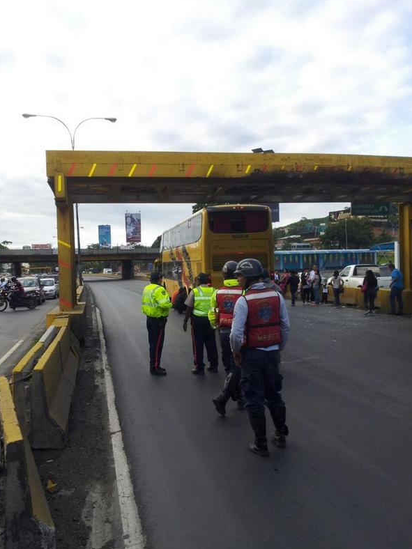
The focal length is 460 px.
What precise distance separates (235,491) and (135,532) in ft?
3.03

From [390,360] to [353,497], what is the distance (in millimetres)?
5549

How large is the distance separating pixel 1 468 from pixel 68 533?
127cm

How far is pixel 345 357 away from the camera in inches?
358

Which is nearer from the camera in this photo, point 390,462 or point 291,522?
point 291,522

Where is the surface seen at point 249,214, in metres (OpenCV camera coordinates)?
(1.35, -1.87, 14.42)

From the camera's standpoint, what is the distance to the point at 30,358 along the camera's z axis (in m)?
5.37

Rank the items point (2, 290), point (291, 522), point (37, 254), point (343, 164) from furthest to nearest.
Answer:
point (37, 254) → point (2, 290) → point (343, 164) → point (291, 522)

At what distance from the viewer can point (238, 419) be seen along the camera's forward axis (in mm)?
5684

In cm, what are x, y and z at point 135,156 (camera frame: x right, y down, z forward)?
(-153, -257, 1002)

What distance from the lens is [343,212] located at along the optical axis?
246ft

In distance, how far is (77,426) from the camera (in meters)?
5.58

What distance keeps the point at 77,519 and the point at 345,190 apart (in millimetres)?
10925

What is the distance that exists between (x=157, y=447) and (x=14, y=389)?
5.18ft

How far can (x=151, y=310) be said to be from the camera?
8.01 m

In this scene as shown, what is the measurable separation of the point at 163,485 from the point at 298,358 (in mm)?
5512

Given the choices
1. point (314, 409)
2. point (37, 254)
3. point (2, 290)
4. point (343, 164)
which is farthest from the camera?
point (37, 254)

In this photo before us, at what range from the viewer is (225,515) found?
11.5 feet

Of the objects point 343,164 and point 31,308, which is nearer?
point 343,164

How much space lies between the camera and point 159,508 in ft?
12.0

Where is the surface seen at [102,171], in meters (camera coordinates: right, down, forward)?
(-2.22, -2.22, 9.94)

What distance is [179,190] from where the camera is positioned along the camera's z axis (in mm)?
11987
